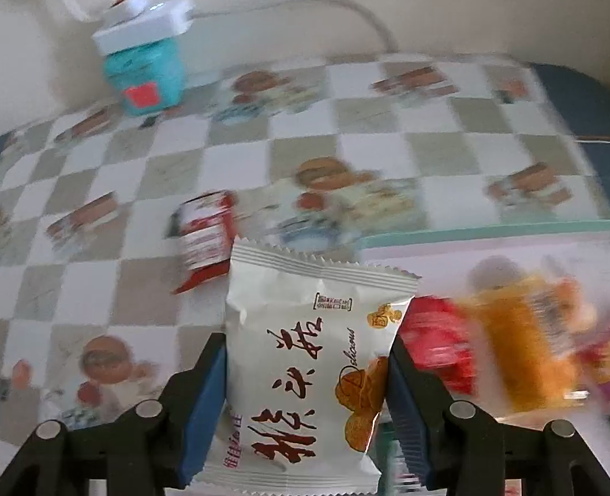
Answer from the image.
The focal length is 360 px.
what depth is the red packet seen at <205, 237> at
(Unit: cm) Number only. 25.9
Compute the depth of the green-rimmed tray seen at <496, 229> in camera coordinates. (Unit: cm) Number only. 24.1
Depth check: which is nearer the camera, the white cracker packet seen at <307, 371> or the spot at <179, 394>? spot at <179, 394>
